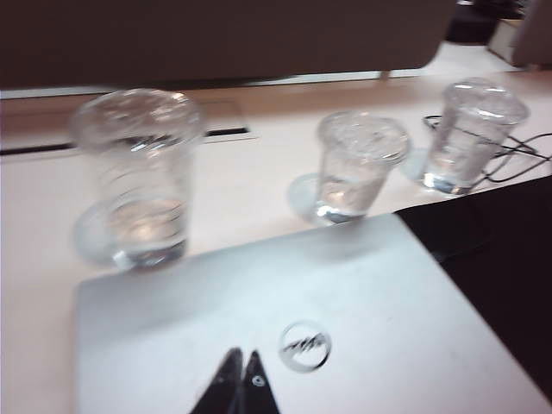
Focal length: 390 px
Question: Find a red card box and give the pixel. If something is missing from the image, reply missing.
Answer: missing

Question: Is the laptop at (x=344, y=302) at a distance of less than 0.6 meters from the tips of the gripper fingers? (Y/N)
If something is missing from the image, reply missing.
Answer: Y

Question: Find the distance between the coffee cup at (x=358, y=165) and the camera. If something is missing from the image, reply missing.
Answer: I'd say 0.372 meters.

